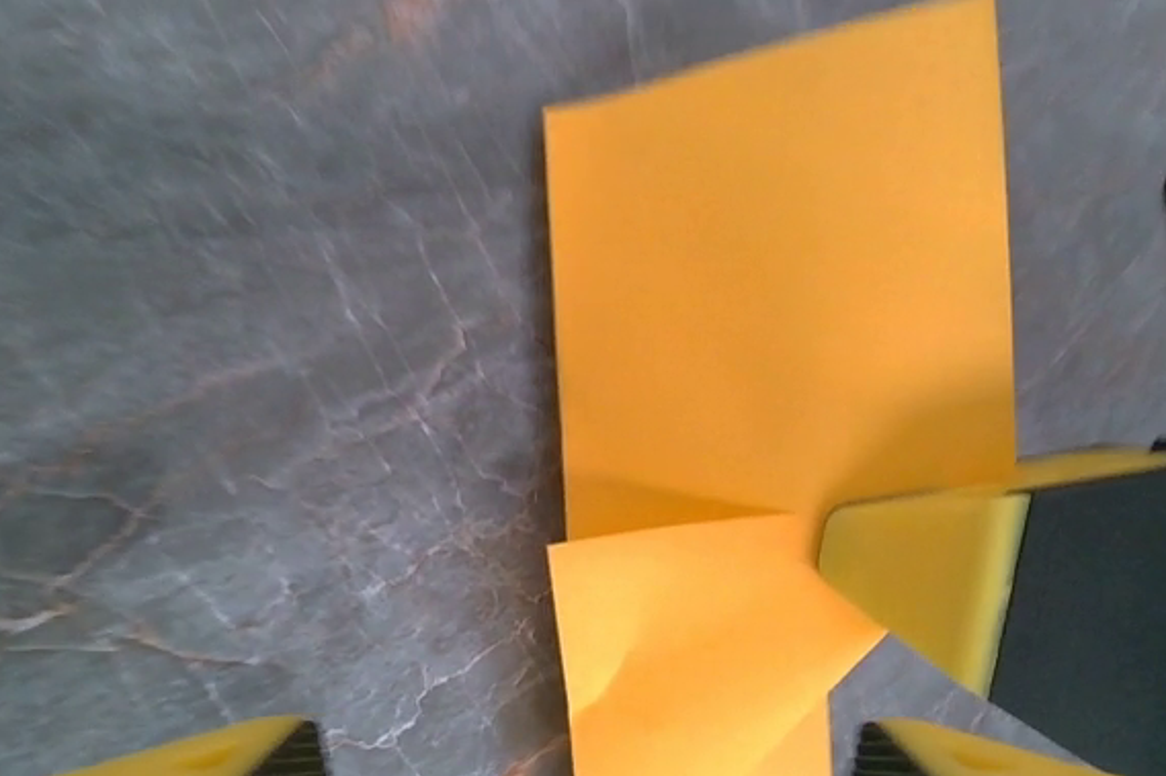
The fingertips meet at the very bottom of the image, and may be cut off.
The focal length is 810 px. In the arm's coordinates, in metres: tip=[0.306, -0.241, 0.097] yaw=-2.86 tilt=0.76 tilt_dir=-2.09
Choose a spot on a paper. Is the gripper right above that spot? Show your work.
Paper: pixel (781, 271)
Going straight down, the gripper lands at: (352, 643)
Gap right in the image ≈ 0.078 m
Gap up in the image ≈ 0.077 m
Image right, in the arm's axes = (cos(yaw), sin(yaw)) = (cos(-2.86), sin(-2.86)) = (-0.961, -0.278)
Image up, in the arm's axes = (-sin(yaw), cos(yaw)) = (0.278, -0.961)
Move = gap right × image right + gap up × image up = 0.078 × (-0.961, -0.278) + 0.077 × (0.278, -0.961) = (-0.054, -0.096) m
New position = tip + move = (0.306, -0.241) + (-0.054, -0.096) = (0.252, -0.337) m
Length of the move = √((-0.054)² + (-0.096)²) = 0.110 m
Lined up (within 0.02 m)? 0.110 ≥ 0.02, so no
